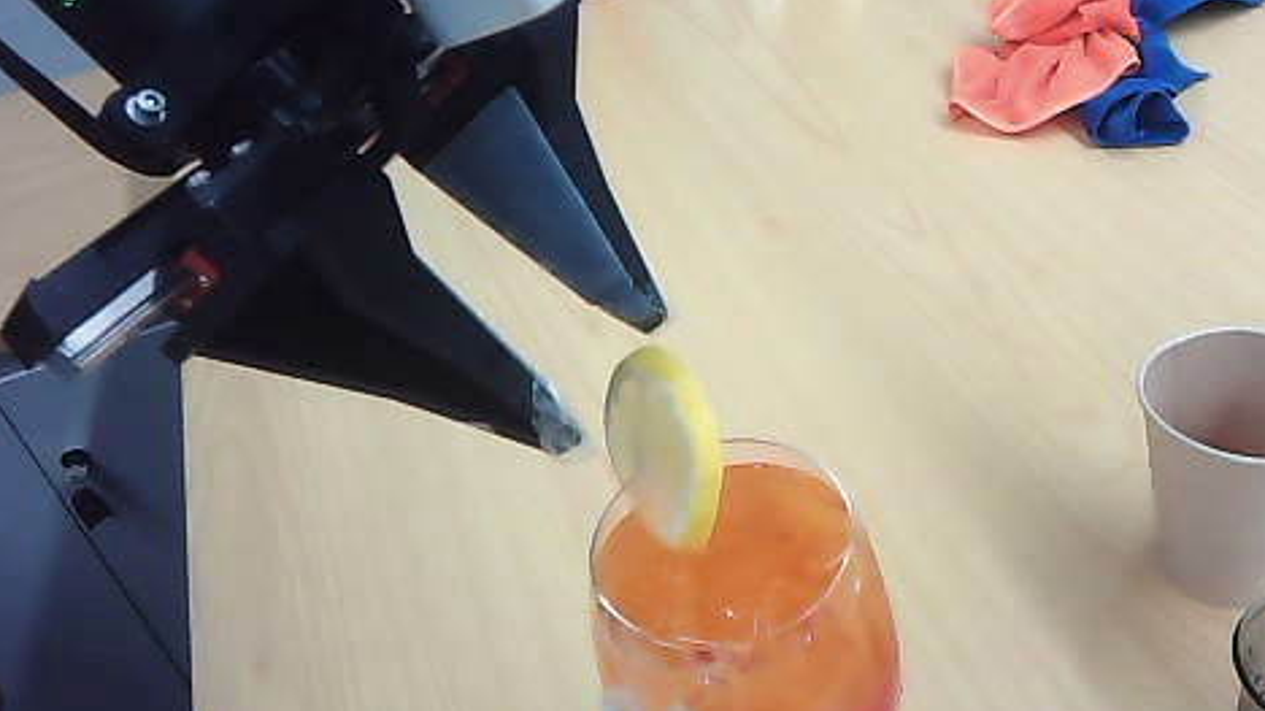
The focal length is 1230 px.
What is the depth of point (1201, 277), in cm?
65.7
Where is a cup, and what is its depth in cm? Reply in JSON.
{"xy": [1250, 409], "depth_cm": 49.2}
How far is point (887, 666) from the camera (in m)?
0.301
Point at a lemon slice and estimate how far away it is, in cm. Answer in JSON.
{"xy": [660, 428], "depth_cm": 30.5}
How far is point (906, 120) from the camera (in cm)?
82.8
